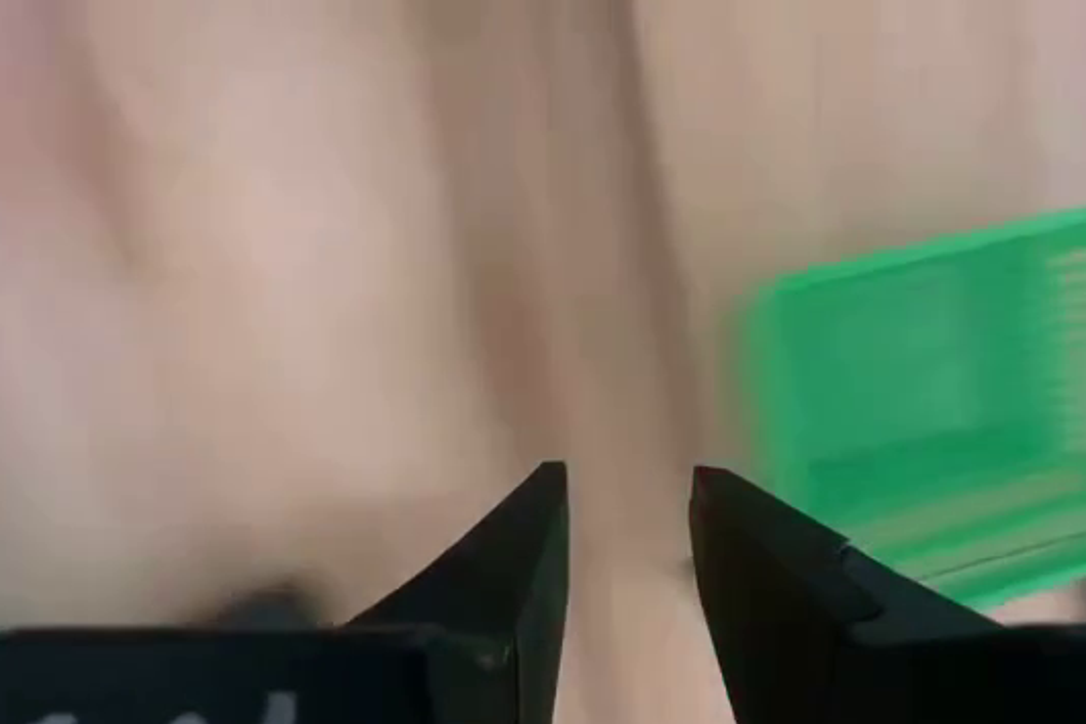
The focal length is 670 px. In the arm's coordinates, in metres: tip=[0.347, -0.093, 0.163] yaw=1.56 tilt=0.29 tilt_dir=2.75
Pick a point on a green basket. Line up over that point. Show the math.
Green basket: pixel (988, 412)
Going straight down, the gripper lands at: (554, 379)
Offset right in the image: about 0.172 m
Offset up in the image: about -0.011 m
Image right, in the arm's axes = (cos(yaw), sin(yaw)) = (cos(1.56), sin(1.56)) = (0.011, 1.000)
Image up, in the arm's axes = (-sin(yaw), cos(yaw)) = (-1.000, 0.011)
Move = offset right * image right + offset up * image up = 0.172 * (0.011, 1.000) + (-0.011) * (-1.000, 0.011) = (0.013, 0.172) m
Goal = tip + move = (0.347, -0.093) + (0.013, 0.172) = (0.360, 0.079) m
Distance to move = sqrt(0.013^2 + 0.172^2) = 0.172 m
Lined up to begin with (within 0.02 m)? 0.172 >= 0.02, so no
